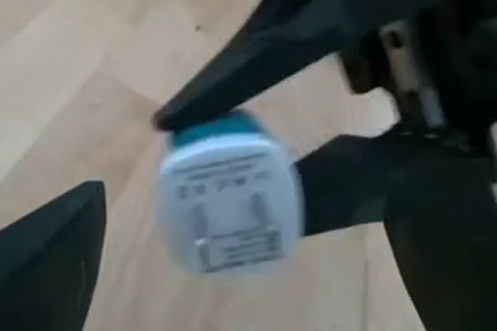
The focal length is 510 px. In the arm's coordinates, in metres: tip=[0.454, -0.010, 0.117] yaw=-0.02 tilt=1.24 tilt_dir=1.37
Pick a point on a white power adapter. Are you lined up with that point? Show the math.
White power adapter: at (230, 209)
Spot straight below the gripper: (244, 198)
Gap right in the picture ~ -0.004 m
Gap up in the picture ~ -0.004 m
Picture right, in the arm's axes = (cos(yaw), sin(yaw)) = (cos(-0.02), sin(-0.02)) = (1.000, -0.020)
Picture up, in the arm's axes = (-sin(yaw), cos(yaw)) = (0.020, 1.000)
Move = gap right * picture right + gap up * picture up = -0.004 * (1.000, -0.020) + (-0.004) * (0.020, 1.000) = (-0.004, -0.004) m
Goal = tip + move = (0.454, -0.010) + (-0.004, -0.004) = (0.450, -0.014) m
Length of the move = sqrt((-0.004)**2 + (-0.004)**2) = 0.006 m
Lined up (within 0.02 m)? 0.006 < 0.02, so yes
